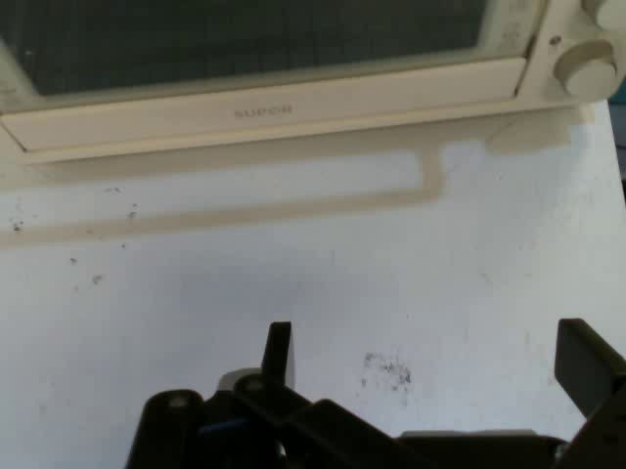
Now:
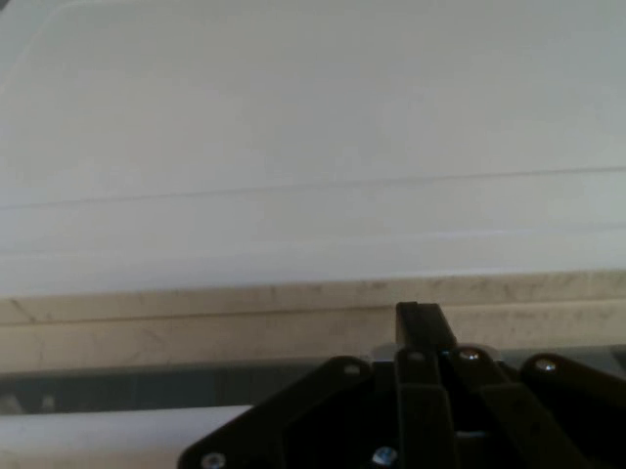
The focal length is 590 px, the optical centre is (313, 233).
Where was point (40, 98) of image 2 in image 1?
out of view
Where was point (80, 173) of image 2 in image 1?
out of view
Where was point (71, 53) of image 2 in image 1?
out of view
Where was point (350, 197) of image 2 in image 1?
out of view
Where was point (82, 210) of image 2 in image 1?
out of view
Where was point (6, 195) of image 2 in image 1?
out of view
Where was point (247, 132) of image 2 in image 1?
out of view
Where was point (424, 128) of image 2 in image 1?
out of view
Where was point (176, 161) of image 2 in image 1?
out of view
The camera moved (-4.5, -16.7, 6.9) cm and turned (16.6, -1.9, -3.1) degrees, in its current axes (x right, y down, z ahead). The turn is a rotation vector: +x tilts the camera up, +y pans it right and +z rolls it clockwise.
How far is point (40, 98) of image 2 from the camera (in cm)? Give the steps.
Same point in image 1: out of view, so can't triangulate
Estimated depth ≈ 34.0 cm
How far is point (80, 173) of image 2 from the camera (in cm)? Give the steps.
Same point in image 1: out of view, so can't triangulate
Estimated depth ≈ 29.3 cm
